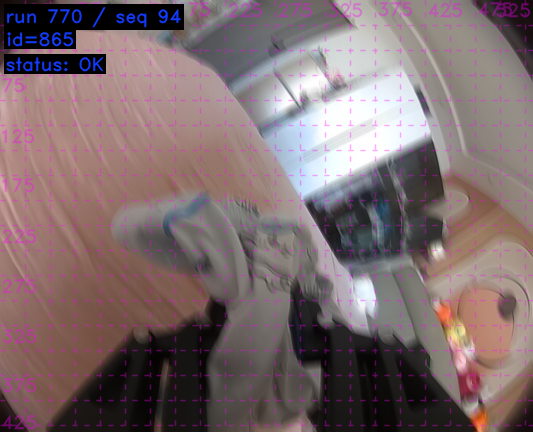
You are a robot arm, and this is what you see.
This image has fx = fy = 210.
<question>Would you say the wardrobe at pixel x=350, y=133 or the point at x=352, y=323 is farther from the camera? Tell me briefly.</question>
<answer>The wardrobe at pixel x=350, y=133, it's more distant.</answer>
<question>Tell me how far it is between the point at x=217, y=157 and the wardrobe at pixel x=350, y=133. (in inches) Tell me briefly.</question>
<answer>It comes to 68.7 in.</answer>
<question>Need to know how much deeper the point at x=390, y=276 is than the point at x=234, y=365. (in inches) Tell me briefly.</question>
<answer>The gap is 57.1 in.</answer>
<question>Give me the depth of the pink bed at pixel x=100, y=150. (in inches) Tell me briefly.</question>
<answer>Estimated at 8.8 in.</answer>
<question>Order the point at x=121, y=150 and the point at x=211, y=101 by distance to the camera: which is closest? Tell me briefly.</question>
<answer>That's the point at x=121, y=150.</answer>
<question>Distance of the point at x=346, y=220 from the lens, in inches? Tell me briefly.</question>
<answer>The point at x=346, y=220 sits about 92.0 in away.</answer>
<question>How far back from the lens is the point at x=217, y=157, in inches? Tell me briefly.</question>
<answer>It's 21.5 in away.</answer>
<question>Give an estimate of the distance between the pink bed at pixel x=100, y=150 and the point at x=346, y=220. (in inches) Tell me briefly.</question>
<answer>I'd say 96.6 in.</answer>
